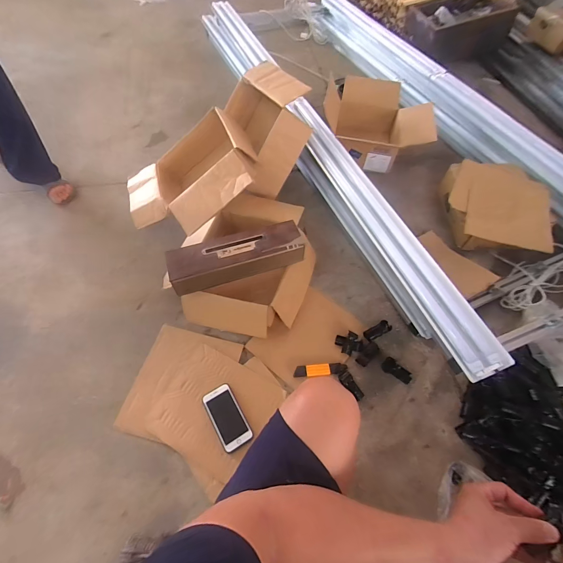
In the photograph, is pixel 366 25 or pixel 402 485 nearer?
pixel 402 485

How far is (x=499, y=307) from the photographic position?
1.049 meters

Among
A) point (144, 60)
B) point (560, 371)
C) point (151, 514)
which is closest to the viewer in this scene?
point (151, 514)

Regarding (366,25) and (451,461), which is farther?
(366,25)

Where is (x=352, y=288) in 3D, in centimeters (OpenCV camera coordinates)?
(24.7, 2.4, 105.0)

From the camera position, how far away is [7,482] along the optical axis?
27.87 inches

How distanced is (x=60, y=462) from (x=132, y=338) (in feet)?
1.077

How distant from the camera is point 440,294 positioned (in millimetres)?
789

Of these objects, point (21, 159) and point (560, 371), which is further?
point (21, 159)

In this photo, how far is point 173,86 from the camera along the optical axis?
175.6 centimetres

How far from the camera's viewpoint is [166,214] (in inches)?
43.07

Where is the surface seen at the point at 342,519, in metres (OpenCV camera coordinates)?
(0.072, 0.279, 0.353)

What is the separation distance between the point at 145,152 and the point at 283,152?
0.804 metres

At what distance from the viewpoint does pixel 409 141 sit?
4.326 feet

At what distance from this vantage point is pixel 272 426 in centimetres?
43.9

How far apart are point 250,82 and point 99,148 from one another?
2.393ft

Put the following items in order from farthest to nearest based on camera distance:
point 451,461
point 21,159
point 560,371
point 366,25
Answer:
point 366,25, point 21,159, point 560,371, point 451,461

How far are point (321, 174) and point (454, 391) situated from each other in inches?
33.18

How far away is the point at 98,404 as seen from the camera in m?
0.791

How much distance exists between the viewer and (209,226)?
991 millimetres

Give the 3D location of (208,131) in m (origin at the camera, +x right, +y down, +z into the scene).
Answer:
(-0.279, -0.577, 1.160)

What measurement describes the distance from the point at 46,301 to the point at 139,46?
75.13 inches

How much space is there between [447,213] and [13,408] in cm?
153.7
